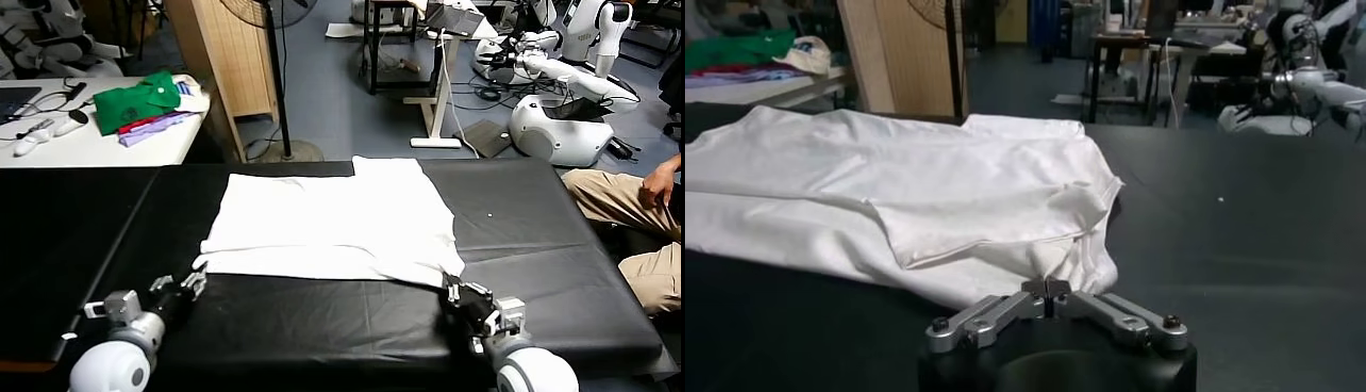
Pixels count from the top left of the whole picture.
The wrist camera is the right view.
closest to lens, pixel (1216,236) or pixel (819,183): Pixel (1216,236)
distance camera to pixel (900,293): 26.2 cm
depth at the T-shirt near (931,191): 36.2 cm
